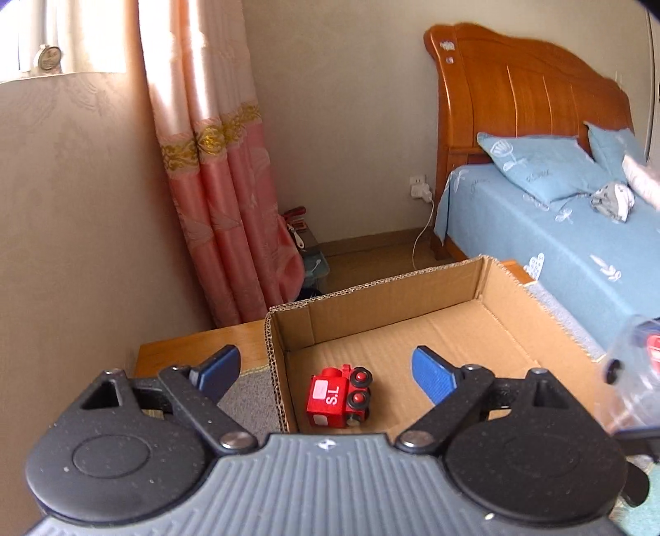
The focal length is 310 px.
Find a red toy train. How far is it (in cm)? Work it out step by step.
Location: (340, 395)
Edge pixels: (308, 392), (370, 399)
Apparent size = sqrt((370 - 308)**2 + (399 - 392)**2) = 62 px
Real size ~ 5.0 cm
Depth = focal length * real size / apparent size = 310 * 5.0 / 62 = 25.0 cm
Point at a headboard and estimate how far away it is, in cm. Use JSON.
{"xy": [498, 84], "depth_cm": 95.3}
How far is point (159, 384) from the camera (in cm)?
8.5
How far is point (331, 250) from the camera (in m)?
1.432
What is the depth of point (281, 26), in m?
0.844
